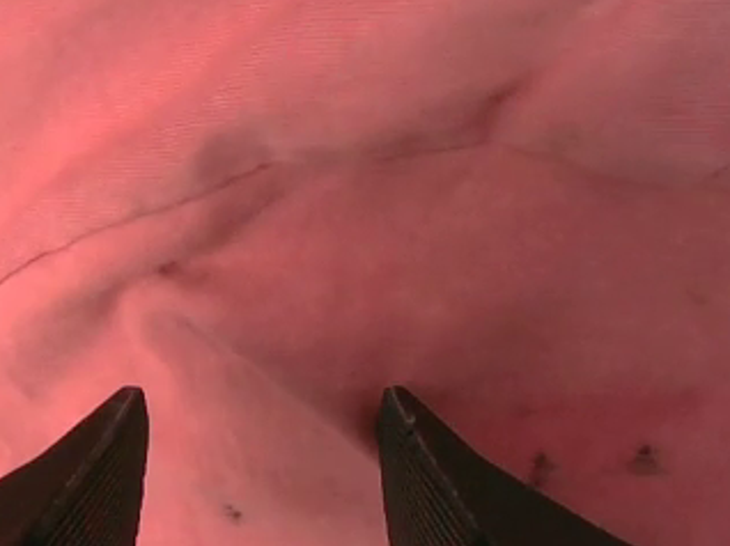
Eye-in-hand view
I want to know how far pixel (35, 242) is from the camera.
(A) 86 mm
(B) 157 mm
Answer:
(B)
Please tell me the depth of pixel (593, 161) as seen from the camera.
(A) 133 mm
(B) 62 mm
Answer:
(A)
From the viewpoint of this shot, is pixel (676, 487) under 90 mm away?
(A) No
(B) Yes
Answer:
(A)
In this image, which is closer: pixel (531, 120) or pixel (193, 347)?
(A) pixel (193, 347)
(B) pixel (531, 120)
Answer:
(B)
